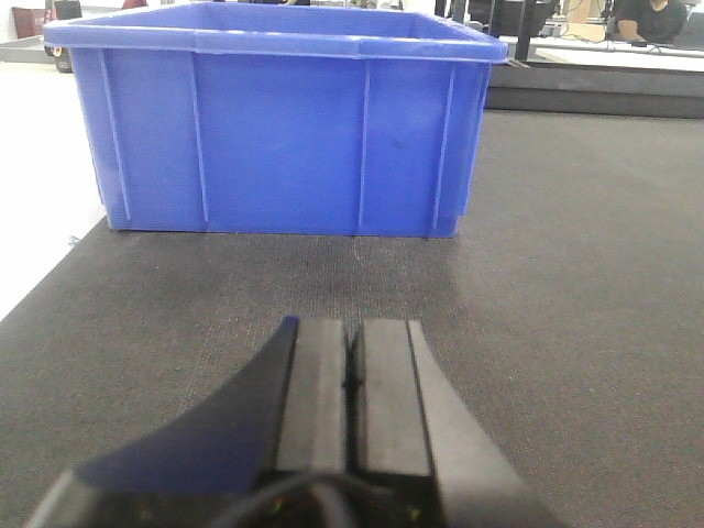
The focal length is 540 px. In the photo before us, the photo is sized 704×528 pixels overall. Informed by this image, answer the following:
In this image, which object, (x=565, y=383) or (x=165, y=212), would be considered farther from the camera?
(x=165, y=212)

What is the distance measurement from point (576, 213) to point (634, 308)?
19.3 centimetres

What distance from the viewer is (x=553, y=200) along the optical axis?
1.994 ft

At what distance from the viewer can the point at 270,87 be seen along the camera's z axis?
422mm

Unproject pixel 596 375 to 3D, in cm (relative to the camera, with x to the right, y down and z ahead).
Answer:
(15.5, 8.1, 32.8)

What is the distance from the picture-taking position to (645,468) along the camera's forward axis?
0.266 metres

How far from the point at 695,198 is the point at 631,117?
1.476 feet

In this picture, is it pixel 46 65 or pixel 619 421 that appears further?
pixel 46 65

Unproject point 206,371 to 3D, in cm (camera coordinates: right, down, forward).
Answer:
(-7.7, 7.6, 31.6)

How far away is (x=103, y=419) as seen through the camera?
0.914ft

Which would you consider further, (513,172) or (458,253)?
(513,172)

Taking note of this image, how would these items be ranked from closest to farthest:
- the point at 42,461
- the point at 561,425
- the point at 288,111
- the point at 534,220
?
the point at 42,461 → the point at 561,425 → the point at 288,111 → the point at 534,220

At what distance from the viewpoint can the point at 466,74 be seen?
16.88 inches

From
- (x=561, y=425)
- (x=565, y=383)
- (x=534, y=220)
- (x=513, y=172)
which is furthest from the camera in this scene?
(x=513, y=172)

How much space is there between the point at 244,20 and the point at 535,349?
0.683 metres

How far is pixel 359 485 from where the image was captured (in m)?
0.067

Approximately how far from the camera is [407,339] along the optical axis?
105 millimetres

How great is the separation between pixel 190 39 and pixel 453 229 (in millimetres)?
272

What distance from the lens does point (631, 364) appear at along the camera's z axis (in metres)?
0.341

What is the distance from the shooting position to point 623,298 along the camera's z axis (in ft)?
1.357

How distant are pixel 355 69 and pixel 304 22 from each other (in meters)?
0.464

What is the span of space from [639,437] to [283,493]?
28.5cm

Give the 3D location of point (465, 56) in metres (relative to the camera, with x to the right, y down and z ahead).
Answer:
(0.096, -0.139, 0.413)
